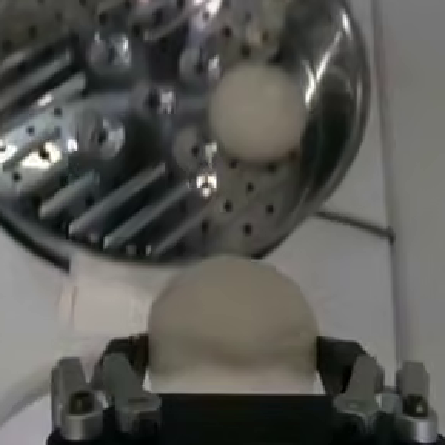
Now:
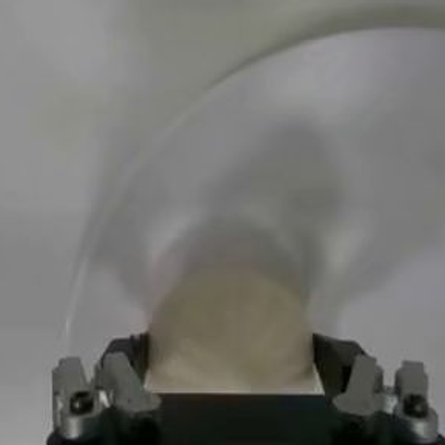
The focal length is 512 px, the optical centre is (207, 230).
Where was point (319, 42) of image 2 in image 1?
hidden
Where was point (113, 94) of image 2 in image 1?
out of view
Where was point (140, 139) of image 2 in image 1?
out of view
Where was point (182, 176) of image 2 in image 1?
out of view
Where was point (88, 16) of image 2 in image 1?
out of view
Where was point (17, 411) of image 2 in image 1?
out of view
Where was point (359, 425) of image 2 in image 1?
on the gripper
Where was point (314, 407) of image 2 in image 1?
on the gripper
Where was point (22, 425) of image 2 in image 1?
out of view
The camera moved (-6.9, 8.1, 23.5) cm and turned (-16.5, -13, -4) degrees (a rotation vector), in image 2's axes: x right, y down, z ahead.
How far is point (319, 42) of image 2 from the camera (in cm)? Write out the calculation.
Match in image 1: hidden, so can't triangulate
Depth ≈ 23.5 cm
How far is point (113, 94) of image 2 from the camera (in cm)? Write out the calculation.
Match in image 1: out of view, so can't triangulate
Depth ≈ 26.3 cm
